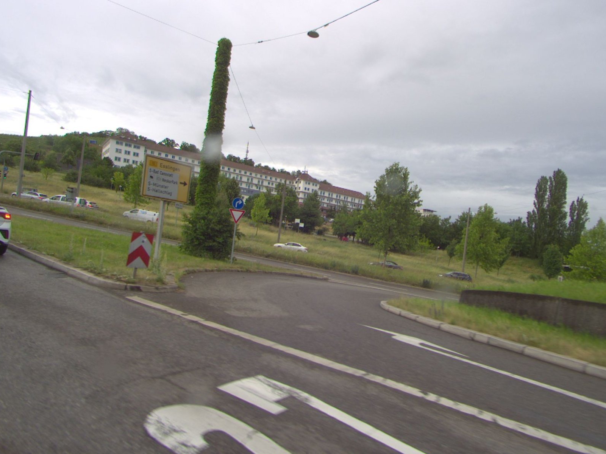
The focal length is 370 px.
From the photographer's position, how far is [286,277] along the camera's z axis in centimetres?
1987

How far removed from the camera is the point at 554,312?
8548mm

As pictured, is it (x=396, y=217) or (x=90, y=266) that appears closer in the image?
(x=90, y=266)

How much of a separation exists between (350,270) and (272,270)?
12.7m

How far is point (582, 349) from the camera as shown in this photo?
676cm

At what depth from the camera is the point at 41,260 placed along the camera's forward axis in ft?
31.0

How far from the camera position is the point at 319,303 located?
10505 millimetres

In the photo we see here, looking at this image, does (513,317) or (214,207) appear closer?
(513,317)

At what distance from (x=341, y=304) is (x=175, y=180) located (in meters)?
8.26

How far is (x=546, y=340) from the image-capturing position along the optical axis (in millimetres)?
7155

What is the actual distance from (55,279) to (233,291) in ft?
12.8

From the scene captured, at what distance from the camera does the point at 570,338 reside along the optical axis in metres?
7.40

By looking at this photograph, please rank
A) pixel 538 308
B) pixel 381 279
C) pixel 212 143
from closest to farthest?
pixel 538 308 → pixel 212 143 → pixel 381 279

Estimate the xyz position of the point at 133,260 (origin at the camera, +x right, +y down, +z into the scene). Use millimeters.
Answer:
(-3653, 701, 8301)

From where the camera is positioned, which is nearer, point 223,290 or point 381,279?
point 223,290

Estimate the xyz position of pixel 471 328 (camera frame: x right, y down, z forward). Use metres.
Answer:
(3.88, 2.25, 8.31)

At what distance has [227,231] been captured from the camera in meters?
20.6

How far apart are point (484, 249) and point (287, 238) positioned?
32.9 metres

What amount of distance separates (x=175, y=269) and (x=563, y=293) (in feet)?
37.5

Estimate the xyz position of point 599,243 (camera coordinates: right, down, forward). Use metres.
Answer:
(47.04, 2.56, 56.59)

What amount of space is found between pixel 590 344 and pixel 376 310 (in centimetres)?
548

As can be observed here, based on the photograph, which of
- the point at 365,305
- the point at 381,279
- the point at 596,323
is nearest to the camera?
the point at 596,323

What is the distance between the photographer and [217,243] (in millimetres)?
20340
